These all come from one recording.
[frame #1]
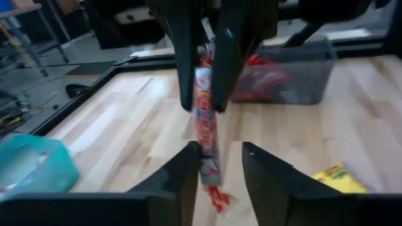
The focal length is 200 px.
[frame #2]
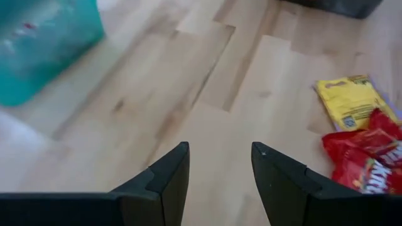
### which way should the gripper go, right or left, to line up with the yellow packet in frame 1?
right

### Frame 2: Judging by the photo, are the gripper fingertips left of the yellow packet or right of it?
left

